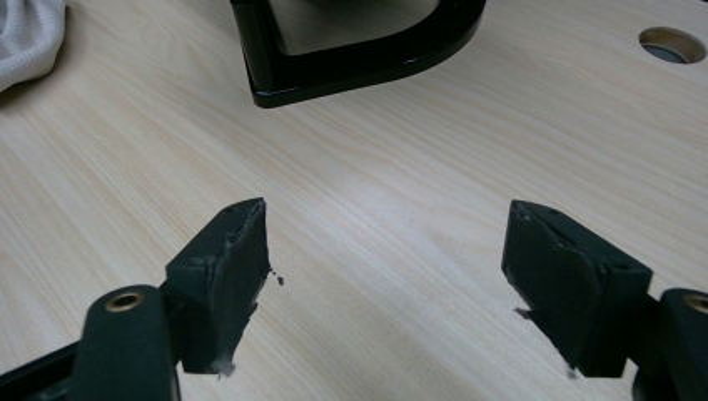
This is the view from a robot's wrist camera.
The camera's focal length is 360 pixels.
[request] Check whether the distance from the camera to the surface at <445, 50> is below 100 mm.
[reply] No
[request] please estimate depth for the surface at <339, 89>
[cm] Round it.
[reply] 27 cm
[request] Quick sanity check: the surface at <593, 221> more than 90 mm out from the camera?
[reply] Yes
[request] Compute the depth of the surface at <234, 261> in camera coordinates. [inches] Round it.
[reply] 3 in
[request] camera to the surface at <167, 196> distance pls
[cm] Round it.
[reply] 23 cm
